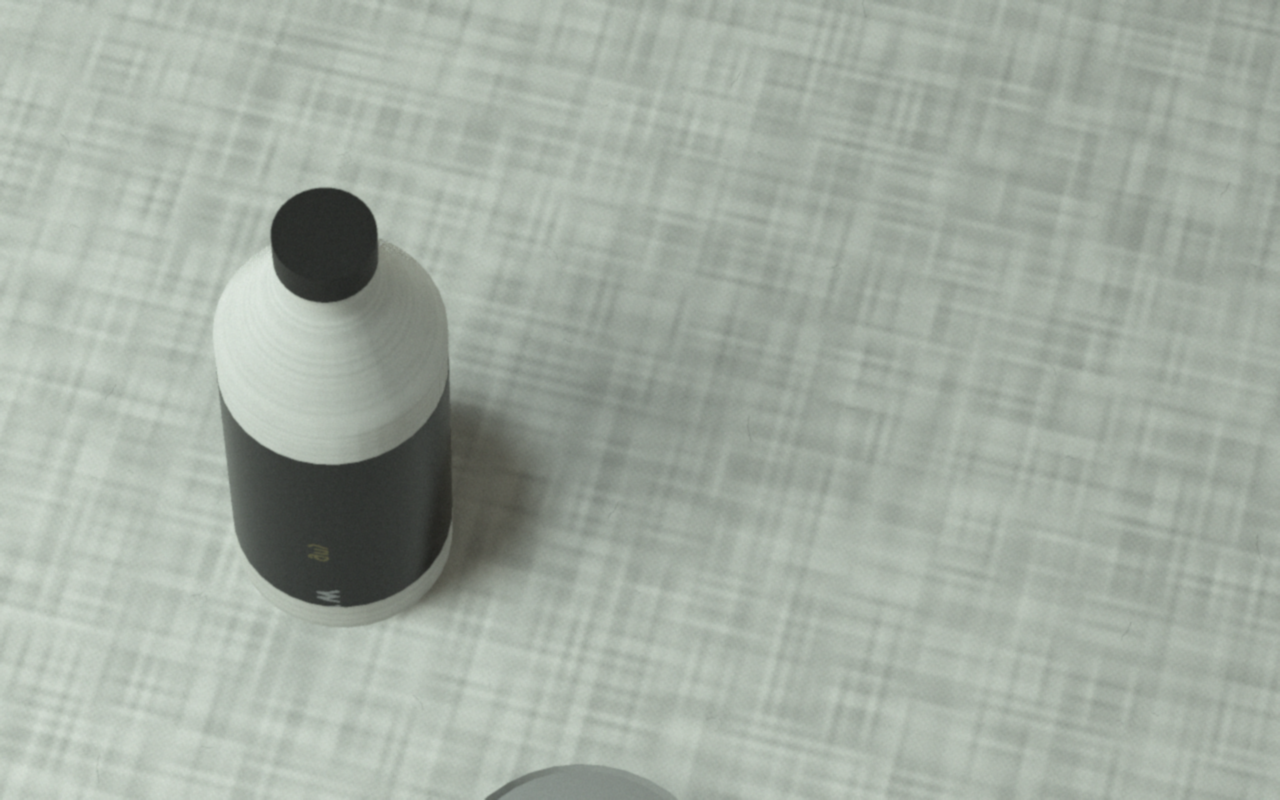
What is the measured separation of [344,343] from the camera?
1.344m

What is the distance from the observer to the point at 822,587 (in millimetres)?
1484

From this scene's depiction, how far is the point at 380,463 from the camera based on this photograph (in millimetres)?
1382

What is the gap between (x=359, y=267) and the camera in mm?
1320

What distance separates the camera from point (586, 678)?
146.8 cm

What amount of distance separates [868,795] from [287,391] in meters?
0.232

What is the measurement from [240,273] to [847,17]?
0.293 metres

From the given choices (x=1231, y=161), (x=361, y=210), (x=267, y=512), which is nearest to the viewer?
(x=361, y=210)

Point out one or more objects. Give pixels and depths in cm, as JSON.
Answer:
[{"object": "bottle", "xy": [336, 416], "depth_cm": 135.6}]

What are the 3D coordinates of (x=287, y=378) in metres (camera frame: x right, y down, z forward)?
(-0.101, -0.006, 1.351)

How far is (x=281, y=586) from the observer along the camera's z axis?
145.9cm

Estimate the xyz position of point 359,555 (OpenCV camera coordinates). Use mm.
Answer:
(-85, 47, 1430)

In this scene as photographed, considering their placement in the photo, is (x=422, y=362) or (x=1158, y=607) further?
(x=1158, y=607)

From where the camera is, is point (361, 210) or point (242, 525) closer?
point (361, 210)

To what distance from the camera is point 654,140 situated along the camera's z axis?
5.117 ft

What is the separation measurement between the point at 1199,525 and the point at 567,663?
20.6 centimetres

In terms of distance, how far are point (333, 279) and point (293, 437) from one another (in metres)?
0.065

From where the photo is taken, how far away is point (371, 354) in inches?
53.11
